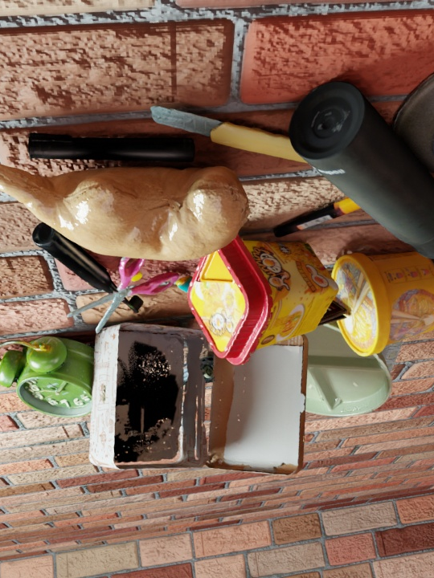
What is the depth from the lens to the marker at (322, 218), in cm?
75.1
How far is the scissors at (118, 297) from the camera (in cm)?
79.7
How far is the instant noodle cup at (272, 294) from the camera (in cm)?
78.4
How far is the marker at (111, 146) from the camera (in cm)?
59.5
